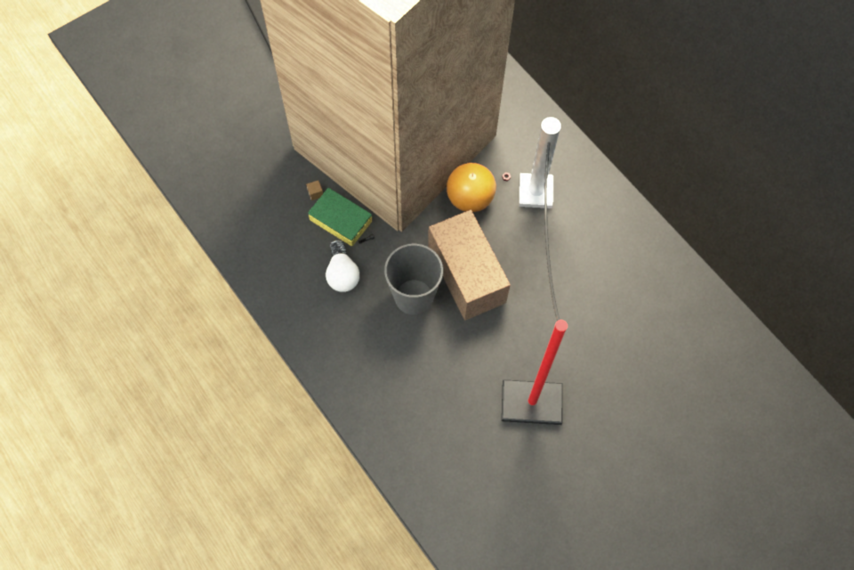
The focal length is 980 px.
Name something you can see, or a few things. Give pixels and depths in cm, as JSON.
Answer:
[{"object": "sponge", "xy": [340, 216], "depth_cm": 165.6}, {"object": "cup", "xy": [414, 277], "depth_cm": 162.9}]

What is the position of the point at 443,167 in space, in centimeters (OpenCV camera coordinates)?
(2.8, -19.6, 163.5)

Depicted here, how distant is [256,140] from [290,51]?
0.34 m

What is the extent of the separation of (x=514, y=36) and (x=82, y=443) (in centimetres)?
134.9

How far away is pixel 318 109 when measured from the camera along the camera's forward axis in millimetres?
1520

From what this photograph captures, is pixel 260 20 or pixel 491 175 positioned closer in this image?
pixel 491 175

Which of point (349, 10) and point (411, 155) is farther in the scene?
point (411, 155)

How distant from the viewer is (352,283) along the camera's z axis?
1.60 m

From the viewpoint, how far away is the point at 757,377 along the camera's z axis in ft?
5.18

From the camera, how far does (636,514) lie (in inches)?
58.74

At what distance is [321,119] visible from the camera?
1543 mm

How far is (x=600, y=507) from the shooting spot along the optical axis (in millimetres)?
1496

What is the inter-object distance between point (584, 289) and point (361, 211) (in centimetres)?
39.9

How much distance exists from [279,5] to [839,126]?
87.1cm

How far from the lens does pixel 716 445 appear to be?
1.53 m

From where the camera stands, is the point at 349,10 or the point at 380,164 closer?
the point at 349,10

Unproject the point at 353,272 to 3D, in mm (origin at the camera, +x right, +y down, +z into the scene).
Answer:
(-120, -20, 1594)

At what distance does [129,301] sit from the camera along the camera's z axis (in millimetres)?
2350
